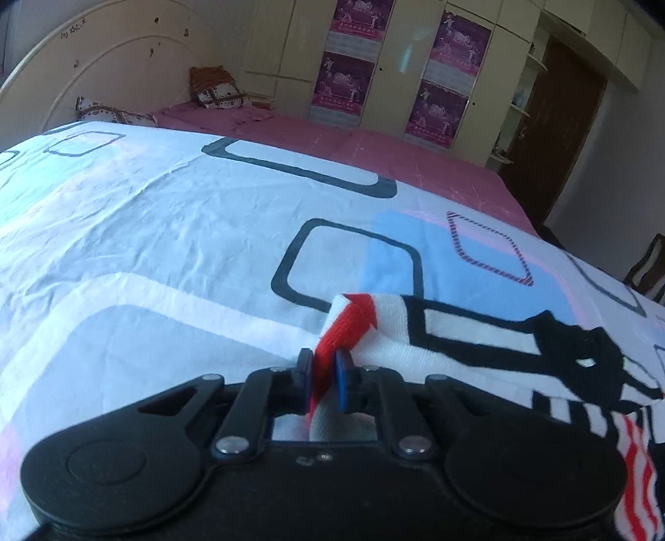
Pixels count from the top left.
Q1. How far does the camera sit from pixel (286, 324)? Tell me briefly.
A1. The camera is 0.6 feet from pixel (286, 324).

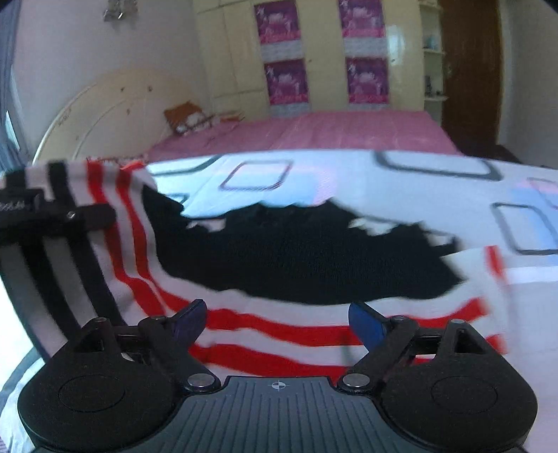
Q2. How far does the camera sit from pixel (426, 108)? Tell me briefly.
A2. The camera is 7.2 feet from pixel (426, 108).

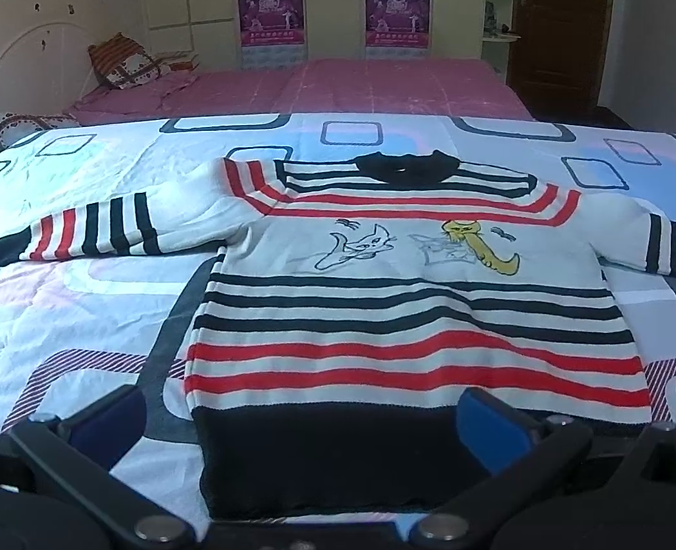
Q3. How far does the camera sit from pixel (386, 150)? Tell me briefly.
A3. The camera is 2.5 feet from pixel (386, 150).

